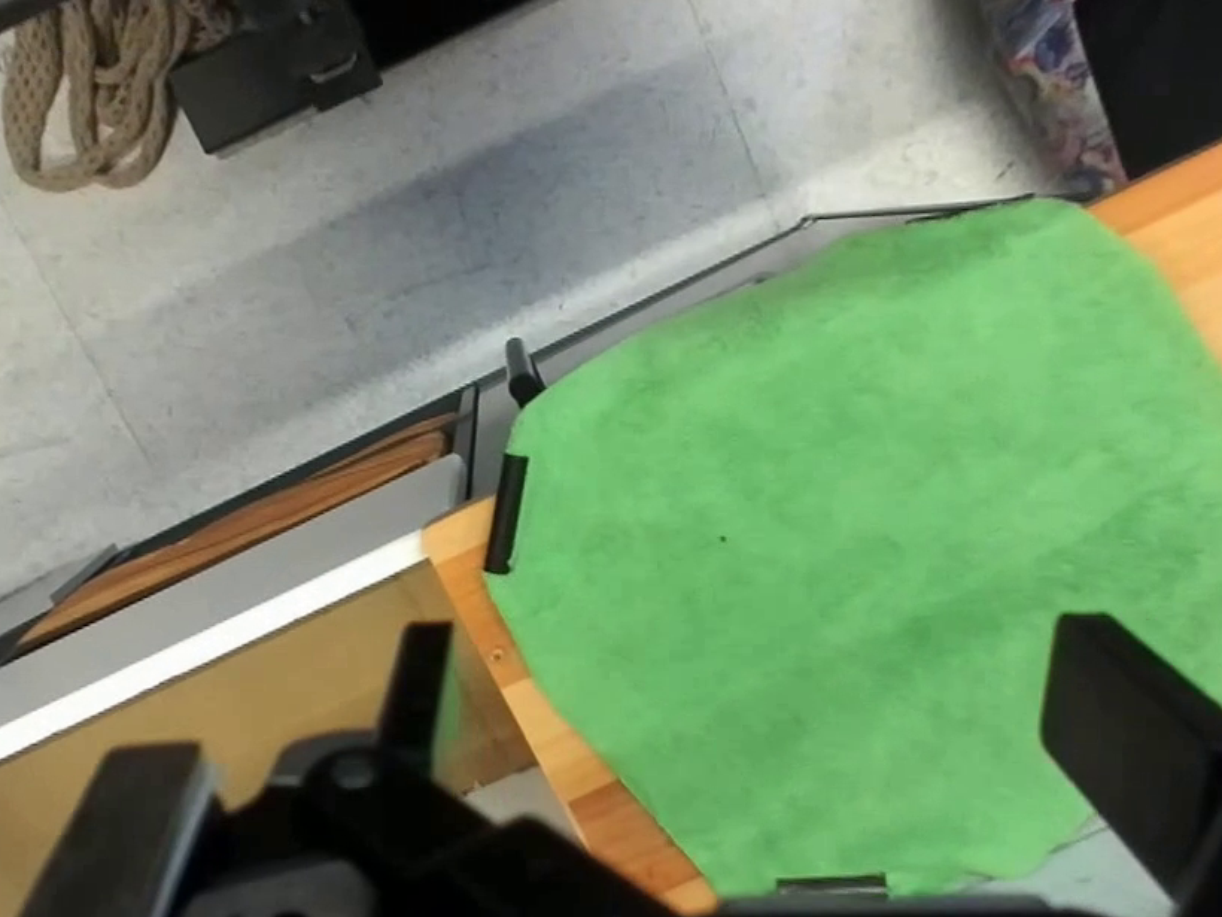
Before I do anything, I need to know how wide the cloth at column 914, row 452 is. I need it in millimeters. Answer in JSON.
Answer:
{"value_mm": 277}
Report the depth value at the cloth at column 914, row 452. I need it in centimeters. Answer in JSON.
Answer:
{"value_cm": 41.8}
